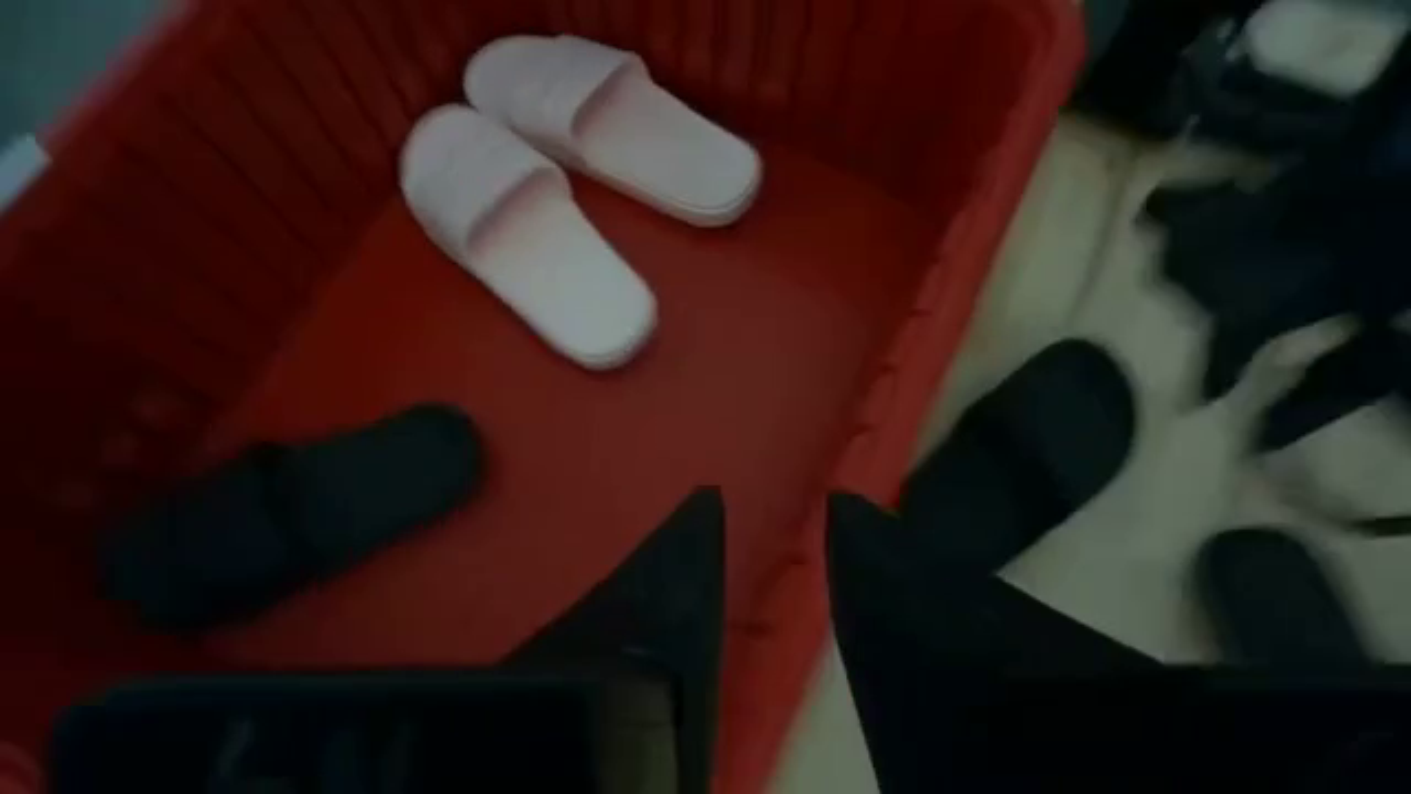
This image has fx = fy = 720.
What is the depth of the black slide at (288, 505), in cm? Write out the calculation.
Physical span ≈ 9.8 cm
Edge pixels: (259, 446), (326, 580)
Span in the image = √((326 - 259)² + (580 - 446)²) = 150 px
Distance = focal length · physical span / span in the image = 720 · 9.8 / 150 = 47.0 cm
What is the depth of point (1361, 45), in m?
0.62
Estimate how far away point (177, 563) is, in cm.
44.6
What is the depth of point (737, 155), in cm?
55.4
